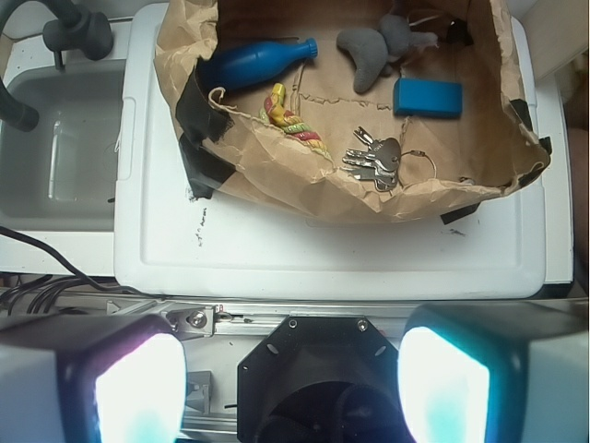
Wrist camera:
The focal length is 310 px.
the point at (361, 128) range from camera:
0.29 metres
the point at (545, 65) distance to camera:
0.27 metres
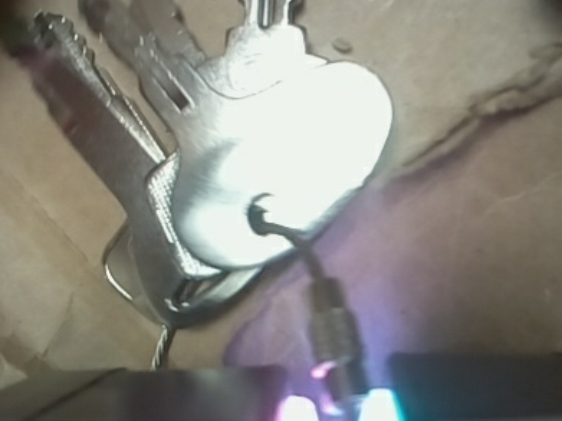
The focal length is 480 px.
the point at (372, 298) range from camera:
0.07 metres
the point at (125, 226) distance to camera:
0.08 metres
